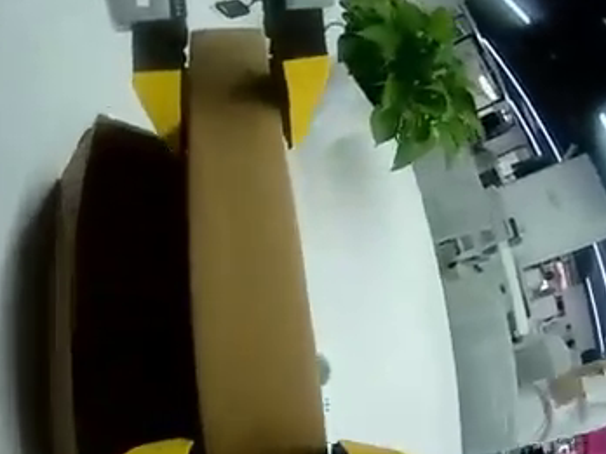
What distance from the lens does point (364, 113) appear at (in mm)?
615

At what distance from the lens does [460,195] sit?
1692mm

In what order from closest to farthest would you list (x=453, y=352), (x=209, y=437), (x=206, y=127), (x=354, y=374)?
(x=209, y=437) → (x=206, y=127) → (x=354, y=374) → (x=453, y=352)

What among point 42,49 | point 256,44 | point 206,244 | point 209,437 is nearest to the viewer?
point 209,437

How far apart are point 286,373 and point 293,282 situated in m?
0.030

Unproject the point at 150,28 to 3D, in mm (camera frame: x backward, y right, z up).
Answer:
(-132, -61, 89)

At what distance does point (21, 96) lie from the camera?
26.5 centimetres

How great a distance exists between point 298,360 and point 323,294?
1.298 ft

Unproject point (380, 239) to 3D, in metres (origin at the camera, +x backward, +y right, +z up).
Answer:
(-0.721, 0.154, -0.022)

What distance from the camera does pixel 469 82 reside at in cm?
55.4

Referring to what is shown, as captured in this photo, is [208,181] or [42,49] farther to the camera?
[42,49]

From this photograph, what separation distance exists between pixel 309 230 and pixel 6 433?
45.0 cm

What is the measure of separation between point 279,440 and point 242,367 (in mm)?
26

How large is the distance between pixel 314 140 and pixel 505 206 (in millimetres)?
4783

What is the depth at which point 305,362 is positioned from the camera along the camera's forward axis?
111 mm

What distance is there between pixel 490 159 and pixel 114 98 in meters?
5.288

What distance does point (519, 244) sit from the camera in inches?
172.96

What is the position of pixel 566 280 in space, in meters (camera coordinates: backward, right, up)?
(-3.957, 3.560, -0.540)

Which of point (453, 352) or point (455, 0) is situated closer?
point (453, 352)

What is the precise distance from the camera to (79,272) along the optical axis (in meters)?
0.172

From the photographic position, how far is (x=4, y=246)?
0.215 metres

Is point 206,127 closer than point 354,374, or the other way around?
point 206,127

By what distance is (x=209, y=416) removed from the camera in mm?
100
